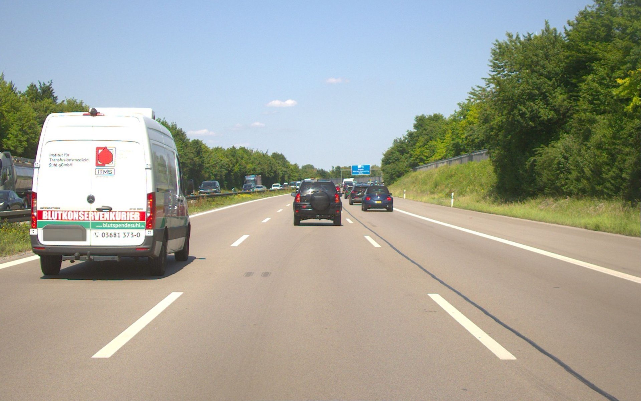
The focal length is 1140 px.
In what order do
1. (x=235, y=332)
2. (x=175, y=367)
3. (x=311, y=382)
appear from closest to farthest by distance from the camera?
(x=311, y=382), (x=175, y=367), (x=235, y=332)

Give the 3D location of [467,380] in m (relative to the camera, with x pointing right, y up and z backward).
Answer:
(1.17, -1.43, -8.96)

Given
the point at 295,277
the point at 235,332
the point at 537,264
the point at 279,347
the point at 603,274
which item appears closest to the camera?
the point at 279,347

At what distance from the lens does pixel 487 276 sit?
62.8 ft

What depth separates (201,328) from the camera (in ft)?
39.2

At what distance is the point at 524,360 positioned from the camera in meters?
10.0

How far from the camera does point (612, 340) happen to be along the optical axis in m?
11.4

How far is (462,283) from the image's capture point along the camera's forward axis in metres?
17.6

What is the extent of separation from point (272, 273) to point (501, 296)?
15.4ft

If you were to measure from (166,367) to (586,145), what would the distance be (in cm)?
5115

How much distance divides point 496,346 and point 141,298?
5840 mm

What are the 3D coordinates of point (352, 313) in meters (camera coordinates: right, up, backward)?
(0.39, -1.36, -13.37)

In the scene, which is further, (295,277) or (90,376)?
(295,277)

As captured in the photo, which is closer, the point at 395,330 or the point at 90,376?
the point at 90,376

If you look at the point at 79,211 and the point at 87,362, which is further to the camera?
the point at 79,211

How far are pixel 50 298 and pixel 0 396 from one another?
7.50 m

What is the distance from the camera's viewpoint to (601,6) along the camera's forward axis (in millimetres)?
60525

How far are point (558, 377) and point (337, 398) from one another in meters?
1.93

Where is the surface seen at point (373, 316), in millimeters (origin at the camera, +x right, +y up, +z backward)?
(630, -1361, -13034)

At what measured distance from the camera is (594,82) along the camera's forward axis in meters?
56.5

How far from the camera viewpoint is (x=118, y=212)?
52.6ft

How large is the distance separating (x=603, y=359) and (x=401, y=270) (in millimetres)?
10060

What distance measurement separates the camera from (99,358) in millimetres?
9833
